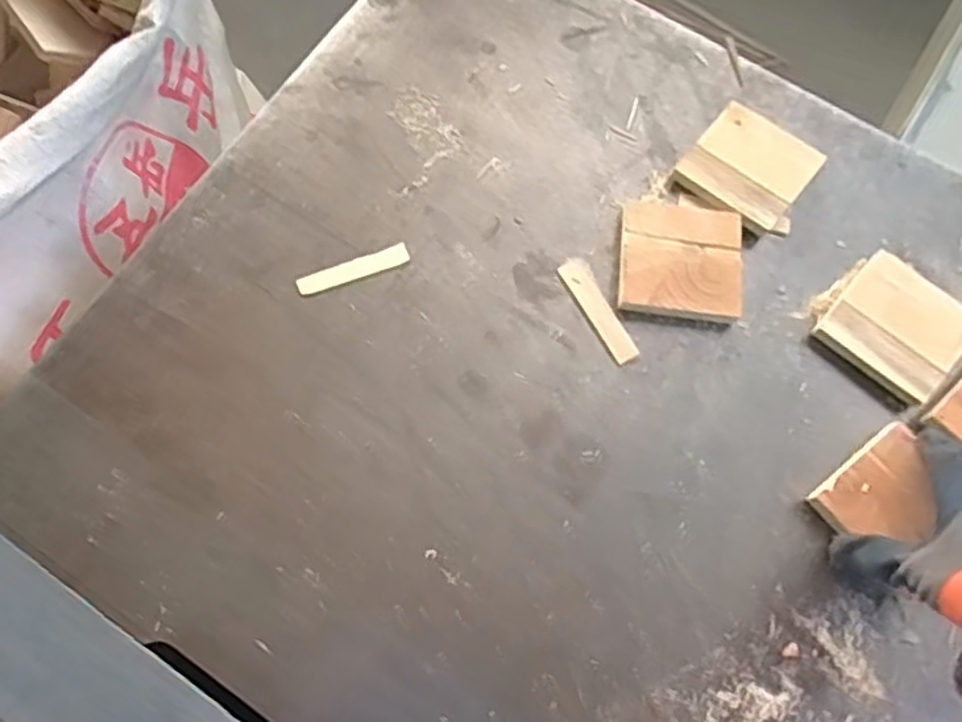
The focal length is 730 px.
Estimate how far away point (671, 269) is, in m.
0.558
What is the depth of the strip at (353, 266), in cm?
56.5
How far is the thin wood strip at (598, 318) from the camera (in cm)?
55.8
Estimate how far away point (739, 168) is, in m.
0.584
